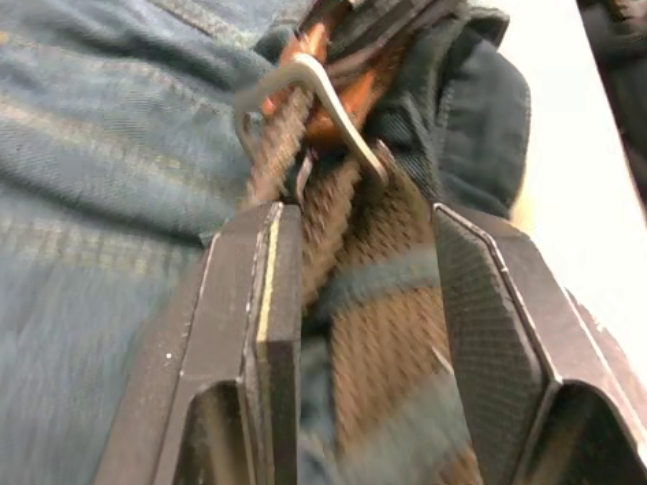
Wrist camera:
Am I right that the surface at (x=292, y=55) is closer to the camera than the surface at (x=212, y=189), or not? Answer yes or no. yes
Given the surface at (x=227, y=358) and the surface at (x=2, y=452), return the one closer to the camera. the surface at (x=227, y=358)
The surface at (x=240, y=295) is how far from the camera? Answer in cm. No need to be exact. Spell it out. seven centimetres
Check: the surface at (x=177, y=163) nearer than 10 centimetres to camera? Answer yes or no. no
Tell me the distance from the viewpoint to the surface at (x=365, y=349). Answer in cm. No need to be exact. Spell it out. twelve centimetres
